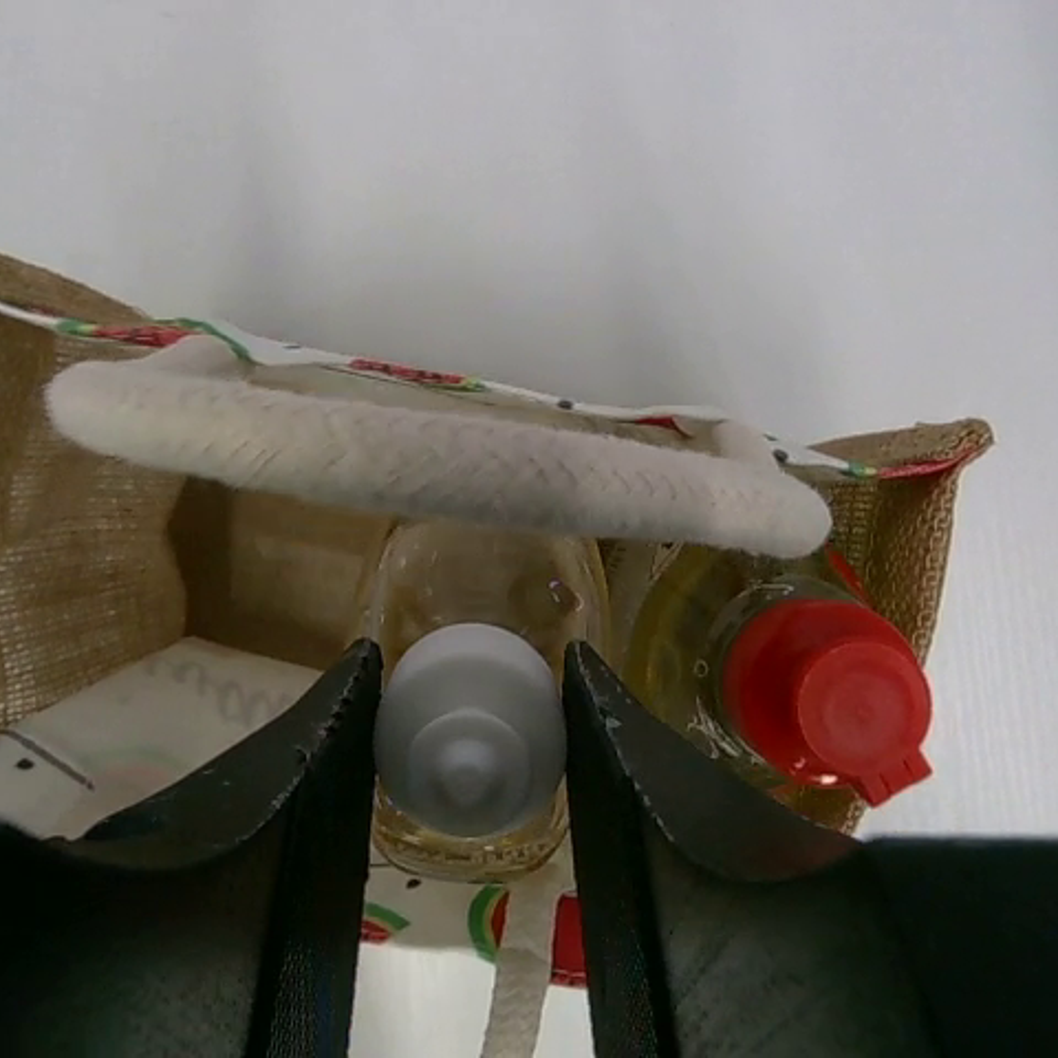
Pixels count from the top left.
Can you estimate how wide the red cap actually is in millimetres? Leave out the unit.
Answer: 32
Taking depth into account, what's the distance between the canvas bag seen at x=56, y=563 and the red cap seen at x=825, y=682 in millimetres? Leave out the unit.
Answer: 191
